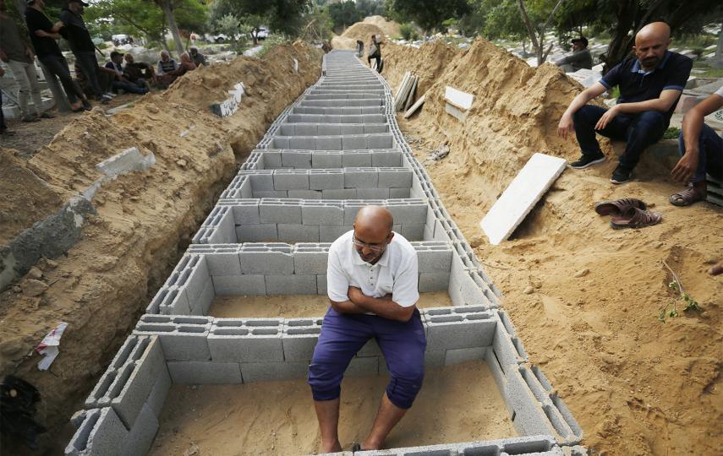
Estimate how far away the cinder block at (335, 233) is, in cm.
420.3
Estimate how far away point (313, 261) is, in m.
3.392
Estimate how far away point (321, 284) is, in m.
3.521
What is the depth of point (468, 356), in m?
2.721
